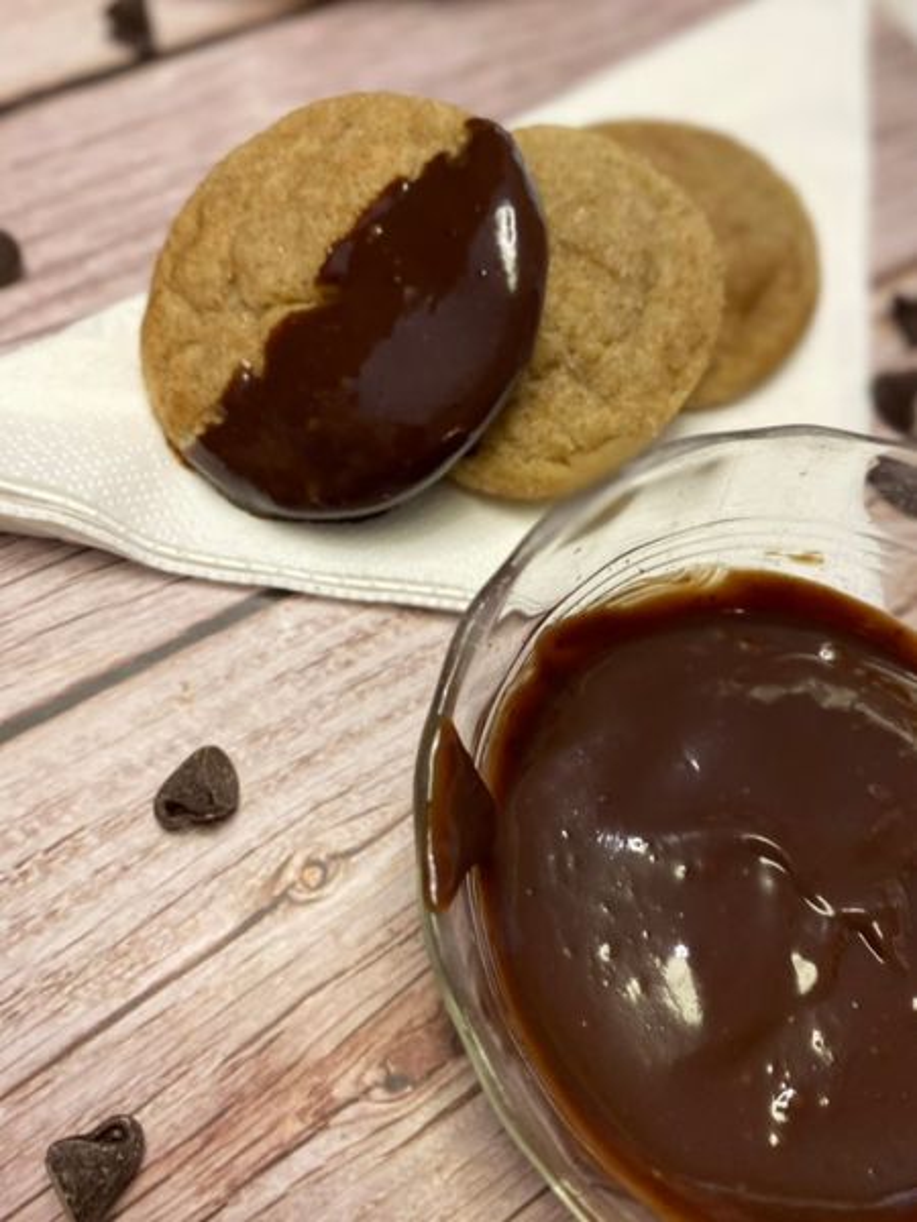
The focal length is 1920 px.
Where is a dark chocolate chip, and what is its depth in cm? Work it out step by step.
Pixel: (198, 791)
Endpoints: (162, 823), (231, 762)
Span in pixels = √((231 − 162)² + (823 − 762)²) = 92 px
Physical span ≈ 1.1 cm
Distance = focal length × physical span ÷ span in pixels = 1920 × 1.1 ÷ 92 = 23.0 cm
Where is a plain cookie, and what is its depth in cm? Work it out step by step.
Pixel: (604, 318)
Endpoints: (559, 493), (640, 159)
Span in pixels = √((640 − 559)² + (493 − 159)²) = 344 px
Physical span ≈ 4.5 cm
Distance = focal length × physical span ÷ span in pixels = 1920 × 4.5 ÷ 344 = 25.1 cm
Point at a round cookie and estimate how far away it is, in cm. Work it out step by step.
Pixel: (345, 302)
Endpoints: (214, 481), (479, 119)
Span in pixels = √((479 − 214)² + (481 − 119)²) = 449 px
Physical span ≈ 5.6 cm
Distance = focal length × physical span ÷ span in pixels = 1920 × 5.6 ÷ 449 = 23.9 cm
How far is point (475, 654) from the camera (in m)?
0.224
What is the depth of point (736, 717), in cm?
23.1
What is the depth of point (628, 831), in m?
0.222
